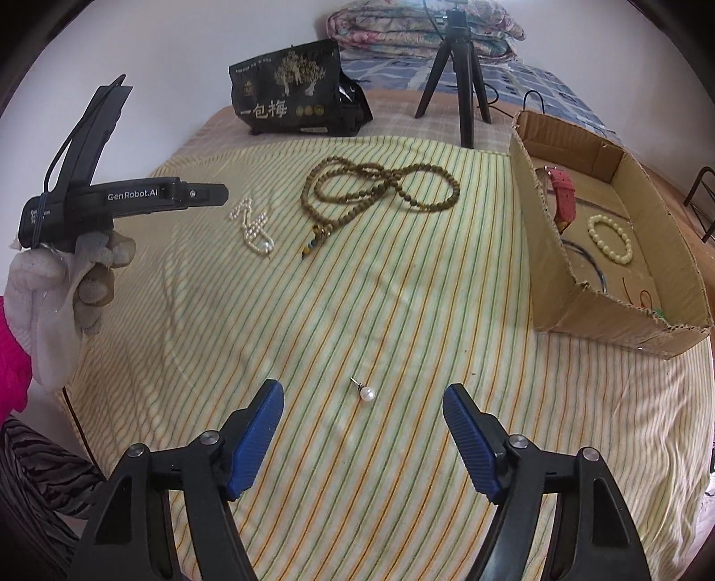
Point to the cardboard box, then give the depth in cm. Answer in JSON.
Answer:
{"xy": [549, 267], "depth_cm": 13.2}

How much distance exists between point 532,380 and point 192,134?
768 mm

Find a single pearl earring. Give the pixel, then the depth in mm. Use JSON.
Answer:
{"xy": [367, 393], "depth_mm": 157}

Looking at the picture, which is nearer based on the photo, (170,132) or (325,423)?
(325,423)

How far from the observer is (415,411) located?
15.1cm

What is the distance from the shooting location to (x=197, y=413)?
0.17 metres

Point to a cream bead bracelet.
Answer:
(610, 236)

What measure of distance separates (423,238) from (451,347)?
0.300 feet

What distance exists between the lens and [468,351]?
0.530 feet

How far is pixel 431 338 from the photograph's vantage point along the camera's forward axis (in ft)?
0.56

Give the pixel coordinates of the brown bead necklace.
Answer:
[380,188]

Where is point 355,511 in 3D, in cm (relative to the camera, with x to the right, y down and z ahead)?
(-0.2, 11.5, 12.7)

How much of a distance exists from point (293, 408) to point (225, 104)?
77.7cm

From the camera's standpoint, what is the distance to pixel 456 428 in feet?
0.30

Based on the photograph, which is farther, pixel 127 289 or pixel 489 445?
pixel 127 289

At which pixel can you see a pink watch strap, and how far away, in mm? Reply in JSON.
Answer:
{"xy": [561, 191], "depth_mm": 149}

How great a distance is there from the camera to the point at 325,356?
0.576 feet

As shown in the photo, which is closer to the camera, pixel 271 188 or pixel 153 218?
pixel 271 188

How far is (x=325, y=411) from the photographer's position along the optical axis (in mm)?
158

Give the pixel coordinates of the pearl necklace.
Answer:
[252, 223]

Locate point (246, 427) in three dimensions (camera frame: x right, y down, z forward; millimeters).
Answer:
(-35, 36, 75)

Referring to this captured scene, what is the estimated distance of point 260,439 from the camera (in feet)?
0.26

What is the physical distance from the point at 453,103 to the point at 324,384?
1.615 ft
